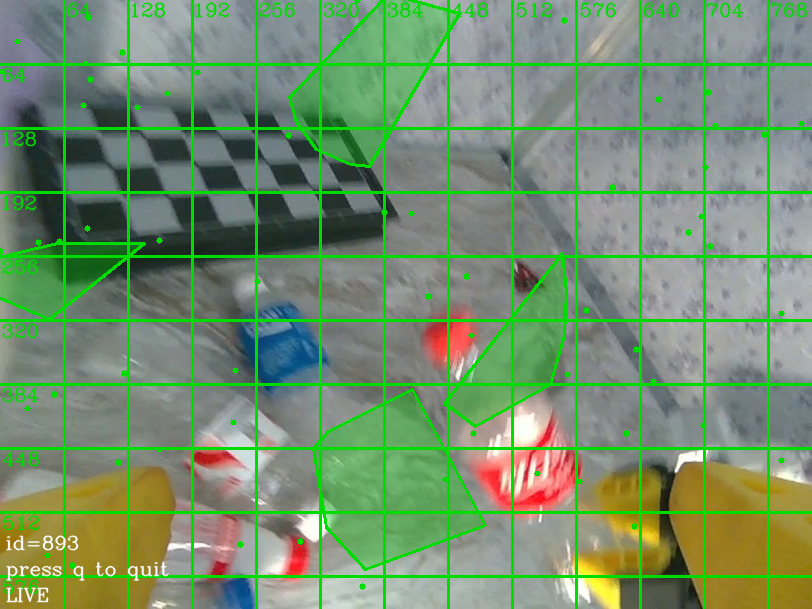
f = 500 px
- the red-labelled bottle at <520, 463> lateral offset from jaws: 6.1 cm to the right
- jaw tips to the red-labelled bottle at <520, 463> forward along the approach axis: 15.8 cm
